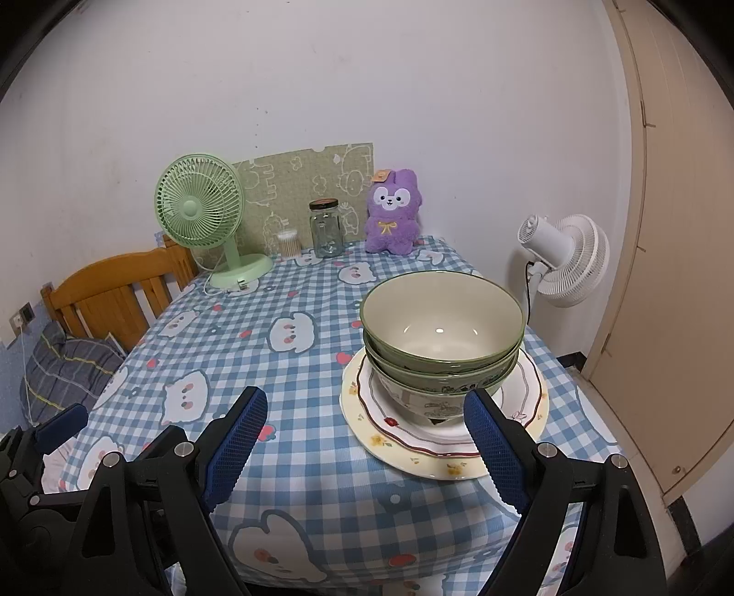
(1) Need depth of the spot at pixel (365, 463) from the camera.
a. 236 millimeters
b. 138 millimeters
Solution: a
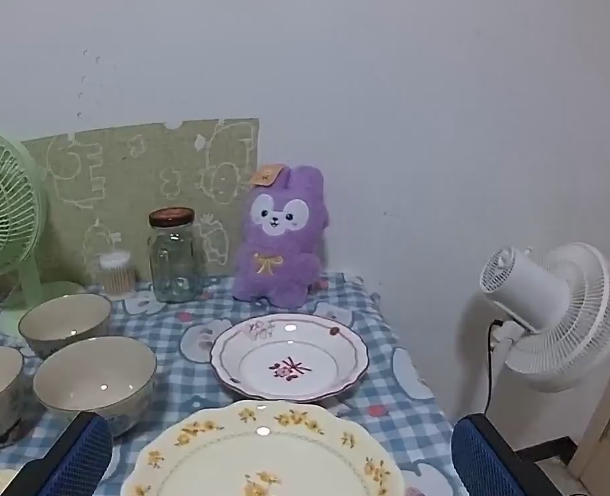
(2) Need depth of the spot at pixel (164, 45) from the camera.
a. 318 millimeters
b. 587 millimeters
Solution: b
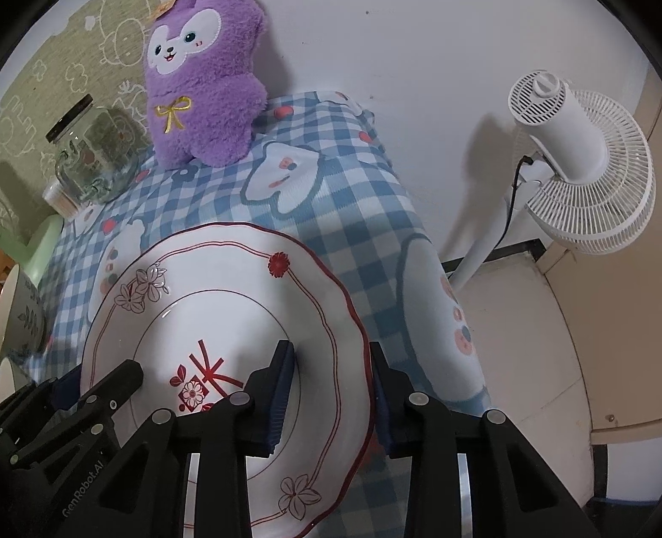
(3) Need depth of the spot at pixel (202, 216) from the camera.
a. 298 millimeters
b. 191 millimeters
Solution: b
